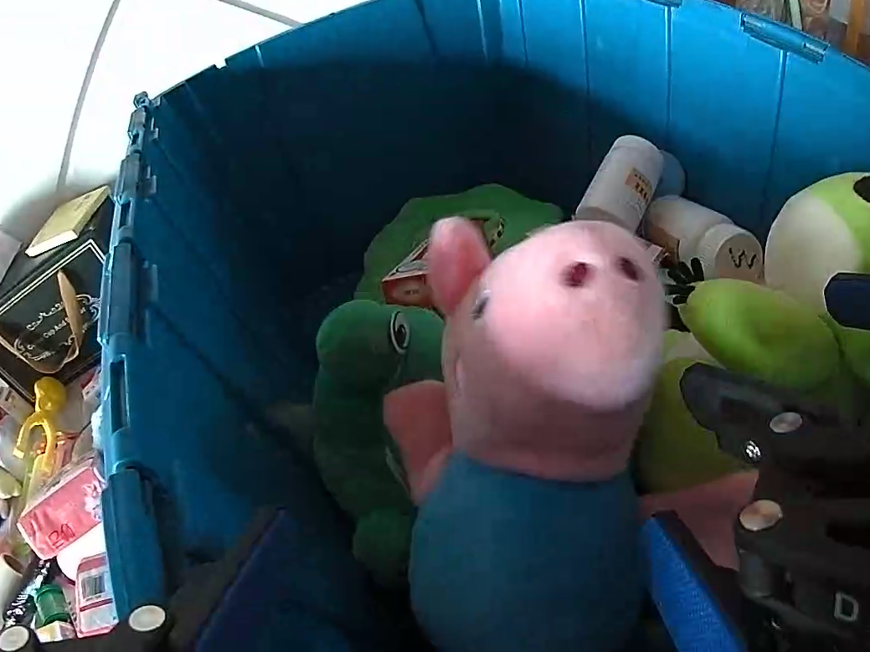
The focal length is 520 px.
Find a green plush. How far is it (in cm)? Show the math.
Location: (373, 347)
Edge pixels: (365, 566), (382, 304)
Size in pixels = √((382 − 365)² + (566 − 304)²) = 263 px
Physical size ≈ 11.7 cm
Depth = focal length × physical size ÷ size in pixels = 520 × 11.7 ÷ 263 = 23.1 cm
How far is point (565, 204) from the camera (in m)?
0.554
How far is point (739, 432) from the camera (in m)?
0.107
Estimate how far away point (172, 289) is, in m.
0.197
